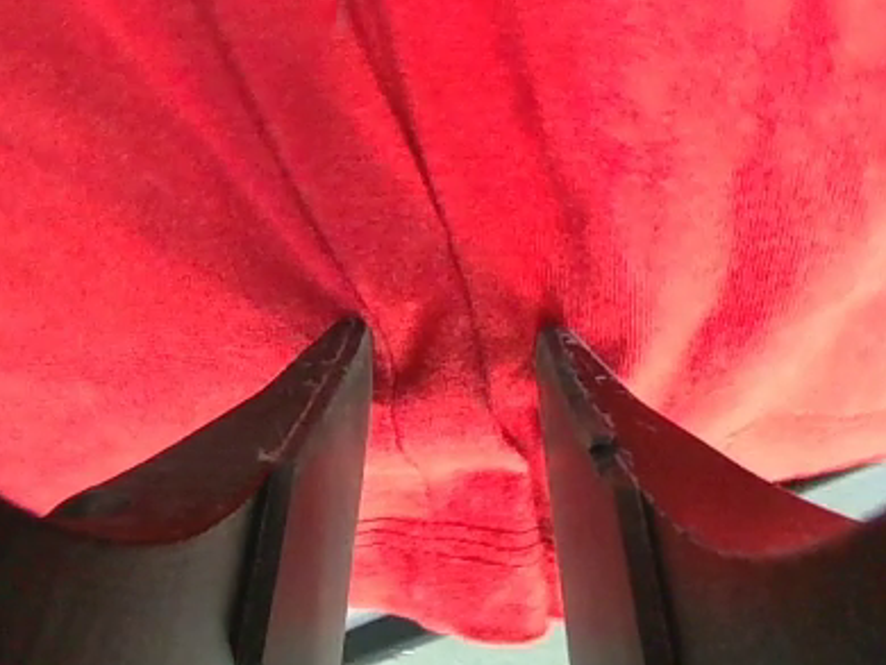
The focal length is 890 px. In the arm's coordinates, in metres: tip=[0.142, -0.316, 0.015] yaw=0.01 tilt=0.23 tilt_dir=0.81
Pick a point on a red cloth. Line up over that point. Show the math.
Red cloth: pixel (707, 23)
Where the gripper would land: (455, 340)
Gap right in the image ≈ 0.033 m
Gap up in the image ≈ 0.057 m
Image right, in the arm's axes = (cos(yaw), sin(yaw)) = (cos(0.01), sin(0.01)) = (1.000, 0.010)
Image up, in the arm's axes = (-sin(yaw), cos(yaw)) = (-0.010, 1.000)
Move = gap right × image right + gap up × image up = 0.033 × (1.000, 0.010) + 0.057 × (-0.010, 1.000) = (0.032, 0.057) m
Target = tip + move = (0.142, -0.316) + (0.032, 0.057) = (0.174, -0.259) m
Length of the move = √(0.032² + 0.057²) = 0.065 m
Already lined up (within 0.02 m)? 0.065 ≥ 0.02, so no
